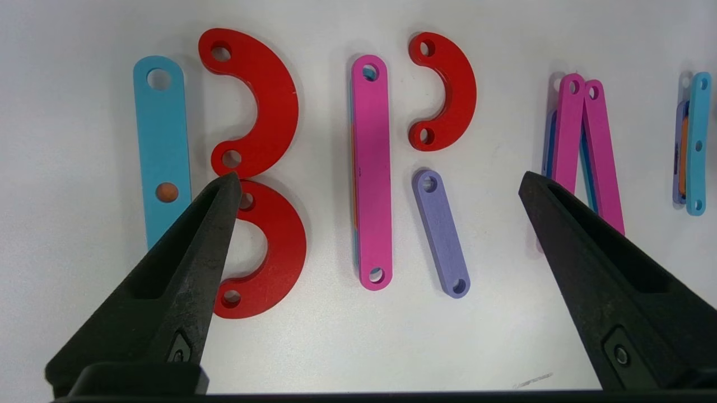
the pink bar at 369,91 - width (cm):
2.1
